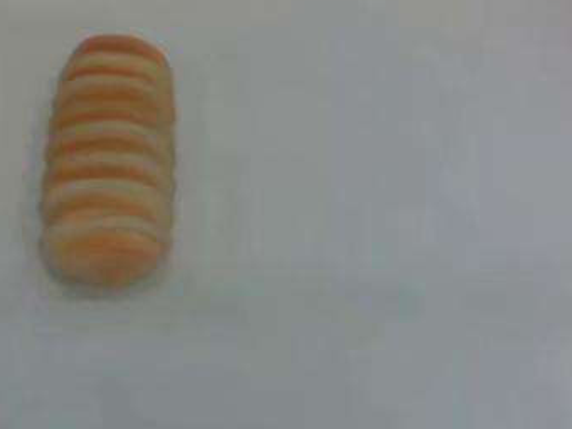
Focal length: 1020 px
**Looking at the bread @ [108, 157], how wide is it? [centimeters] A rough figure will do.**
6 cm, roughly.

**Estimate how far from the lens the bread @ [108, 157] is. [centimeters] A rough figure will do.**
It's about 48 cm away.

